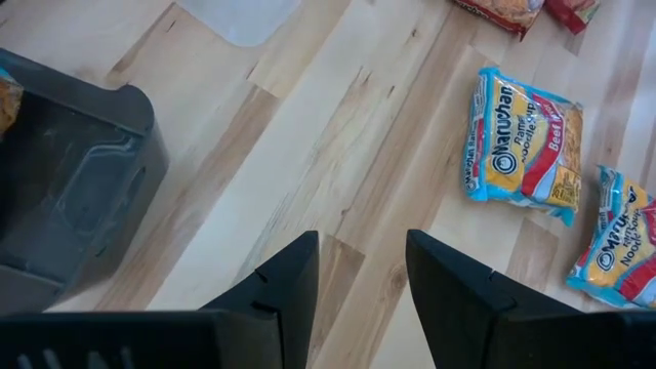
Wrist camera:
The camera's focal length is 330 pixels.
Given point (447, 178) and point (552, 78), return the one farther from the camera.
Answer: Point (552, 78)
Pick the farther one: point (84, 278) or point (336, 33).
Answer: Point (336, 33)
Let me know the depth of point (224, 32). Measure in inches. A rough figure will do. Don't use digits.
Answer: Twelve inches
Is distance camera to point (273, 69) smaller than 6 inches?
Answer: No
